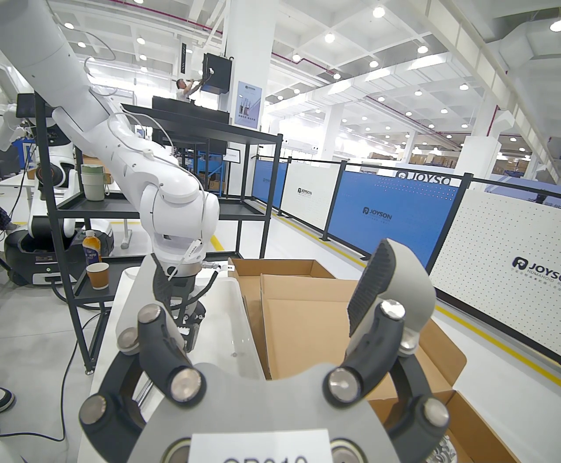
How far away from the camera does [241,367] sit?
0.36 metres

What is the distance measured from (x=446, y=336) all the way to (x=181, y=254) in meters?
0.48

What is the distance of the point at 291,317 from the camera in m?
0.39

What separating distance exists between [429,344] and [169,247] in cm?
48.8

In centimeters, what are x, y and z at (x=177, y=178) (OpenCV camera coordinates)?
(-14.2, -6.7, 30.8)

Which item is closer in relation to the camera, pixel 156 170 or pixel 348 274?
pixel 156 170

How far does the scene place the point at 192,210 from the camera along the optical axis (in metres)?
0.32

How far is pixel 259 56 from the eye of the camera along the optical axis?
220.1 cm

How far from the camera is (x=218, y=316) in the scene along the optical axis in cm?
46.4

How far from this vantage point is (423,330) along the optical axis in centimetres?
38.5

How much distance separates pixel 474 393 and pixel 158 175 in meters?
1.59

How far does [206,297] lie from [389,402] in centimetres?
41.5

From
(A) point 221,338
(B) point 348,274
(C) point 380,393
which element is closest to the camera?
(C) point 380,393

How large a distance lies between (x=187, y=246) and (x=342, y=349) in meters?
0.31

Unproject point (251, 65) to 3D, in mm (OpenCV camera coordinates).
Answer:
(-246, -1707, 2201)

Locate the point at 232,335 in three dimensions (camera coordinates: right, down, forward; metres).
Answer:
(-0.085, 0.224, 0.422)

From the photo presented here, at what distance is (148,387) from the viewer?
0.31m

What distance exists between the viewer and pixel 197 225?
327 millimetres

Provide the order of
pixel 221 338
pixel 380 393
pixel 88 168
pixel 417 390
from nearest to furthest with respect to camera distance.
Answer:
pixel 417 390, pixel 380 393, pixel 221 338, pixel 88 168

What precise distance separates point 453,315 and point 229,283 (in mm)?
1780

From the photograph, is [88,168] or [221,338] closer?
[221,338]

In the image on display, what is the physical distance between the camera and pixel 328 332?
36.9 cm

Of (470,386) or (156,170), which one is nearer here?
(156,170)
